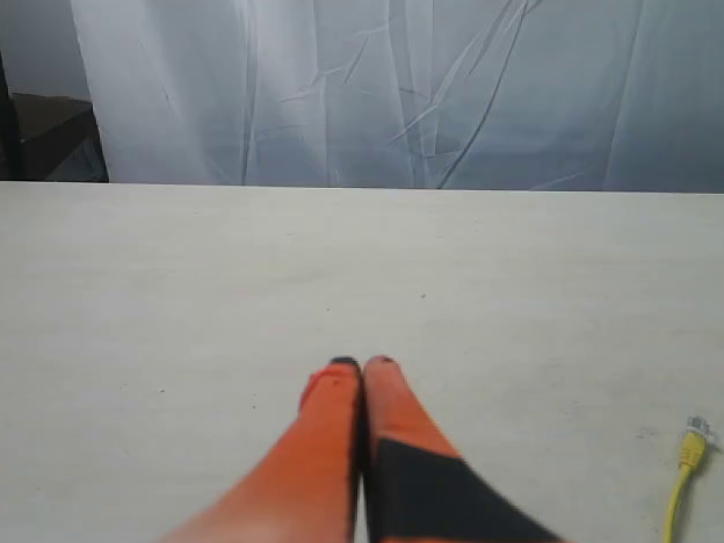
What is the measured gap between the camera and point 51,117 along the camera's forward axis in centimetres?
85.0

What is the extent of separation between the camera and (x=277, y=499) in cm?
6.9

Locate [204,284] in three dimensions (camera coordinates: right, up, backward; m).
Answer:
(-0.137, -0.011, -0.499)

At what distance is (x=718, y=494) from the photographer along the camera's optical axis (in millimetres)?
329

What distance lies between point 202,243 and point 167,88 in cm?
28.9

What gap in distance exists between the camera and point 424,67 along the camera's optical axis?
745 millimetres

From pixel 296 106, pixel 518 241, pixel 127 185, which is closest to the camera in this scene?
pixel 518 241

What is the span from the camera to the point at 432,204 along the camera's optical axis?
25.62 inches

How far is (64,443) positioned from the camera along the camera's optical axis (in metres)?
0.350

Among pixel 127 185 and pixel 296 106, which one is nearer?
pixel 127 185

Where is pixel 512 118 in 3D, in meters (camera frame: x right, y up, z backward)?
(0.206, 0.209, -0.778)

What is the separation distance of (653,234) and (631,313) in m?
0.164

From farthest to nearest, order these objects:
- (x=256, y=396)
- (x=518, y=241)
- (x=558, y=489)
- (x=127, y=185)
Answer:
(x=127, y=185)
(x=518, y=241)
(x=256, y=396)
(x=558, y=489)

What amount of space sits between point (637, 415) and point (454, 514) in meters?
0.361

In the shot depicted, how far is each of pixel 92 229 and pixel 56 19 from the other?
0.419m

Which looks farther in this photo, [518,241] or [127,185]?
[127,185]

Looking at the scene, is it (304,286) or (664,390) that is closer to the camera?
(664,390)

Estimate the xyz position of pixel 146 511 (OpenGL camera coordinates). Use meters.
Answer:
(-0.115, -0.127, -0.313)

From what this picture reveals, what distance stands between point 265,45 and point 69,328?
0.449m

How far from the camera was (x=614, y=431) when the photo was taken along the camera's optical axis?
36.8 centimetres

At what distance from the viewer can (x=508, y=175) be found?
2.698 ft

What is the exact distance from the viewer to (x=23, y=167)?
0.779m

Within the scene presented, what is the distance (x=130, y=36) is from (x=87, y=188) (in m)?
0.202
